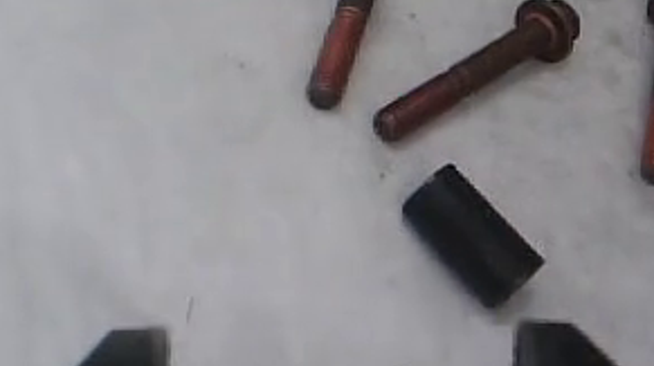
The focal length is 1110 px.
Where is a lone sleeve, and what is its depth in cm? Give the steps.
Position in the image: (473, 232)
Endpoints: (419, 186), (519, 286)
Span in the image = sqrt((519 - 419)^2 + (286 - 186)^2) = 141 px
True span: about 3.3 cm
Distance from the camera = focal length * true span / span in the image = 1110 * 3.3 / 141 = 26.0 cm
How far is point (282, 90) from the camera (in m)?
0.284
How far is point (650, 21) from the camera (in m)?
0.350
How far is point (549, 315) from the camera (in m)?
0.273
